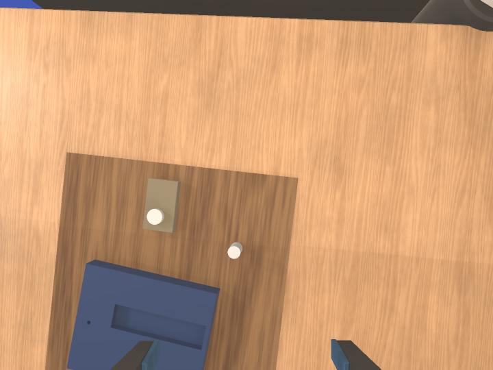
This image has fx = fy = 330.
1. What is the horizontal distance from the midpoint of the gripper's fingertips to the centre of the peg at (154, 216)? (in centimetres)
13.0
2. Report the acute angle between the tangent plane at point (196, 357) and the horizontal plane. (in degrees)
0
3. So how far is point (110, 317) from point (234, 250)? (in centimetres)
16.6
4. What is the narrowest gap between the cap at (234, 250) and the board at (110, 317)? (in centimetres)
4.5
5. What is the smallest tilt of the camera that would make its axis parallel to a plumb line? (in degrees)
5
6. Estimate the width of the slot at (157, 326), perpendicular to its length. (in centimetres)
2.8
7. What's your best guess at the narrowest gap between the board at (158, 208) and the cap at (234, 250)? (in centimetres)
6.9
